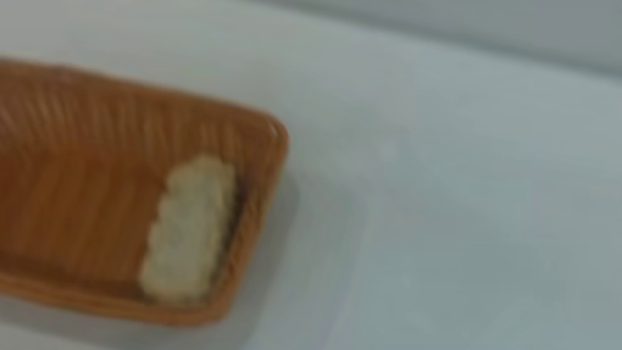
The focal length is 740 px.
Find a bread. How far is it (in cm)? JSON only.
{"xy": [189, 227], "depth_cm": 61.4}
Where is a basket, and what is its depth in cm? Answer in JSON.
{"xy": [60, 175], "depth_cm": 69.0}
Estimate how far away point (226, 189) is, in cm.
63.5
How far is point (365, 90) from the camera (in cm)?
76.3
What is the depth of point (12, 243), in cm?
65.6
